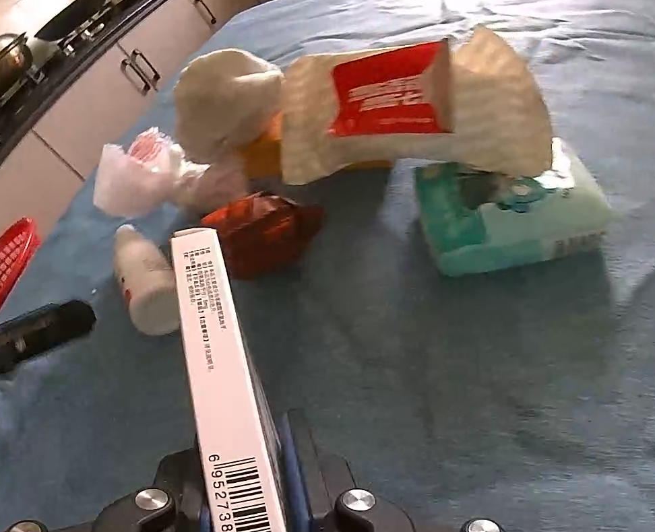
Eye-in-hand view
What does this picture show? A gripper holds a slim white box above a blue cloth scattered with packets, wrappers and a small white bottle, with kitchen cabinets in the background.
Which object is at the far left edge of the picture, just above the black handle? It is a red plastic item with holes, like a basket, only partly in view.
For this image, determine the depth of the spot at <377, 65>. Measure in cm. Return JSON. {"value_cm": 17.2}
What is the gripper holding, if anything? A slim white box
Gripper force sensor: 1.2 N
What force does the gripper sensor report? 1.2 N
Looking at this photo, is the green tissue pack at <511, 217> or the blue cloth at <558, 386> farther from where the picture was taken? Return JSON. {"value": "green tissue pack"}
